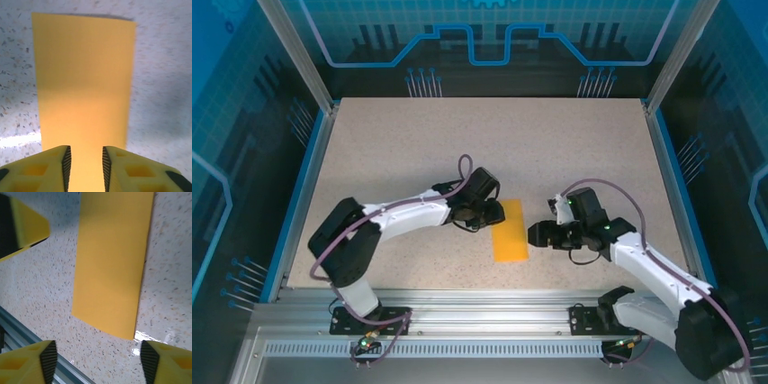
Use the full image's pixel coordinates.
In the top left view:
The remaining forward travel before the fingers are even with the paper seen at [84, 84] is seven centimetres.
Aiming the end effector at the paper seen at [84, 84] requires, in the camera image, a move up.
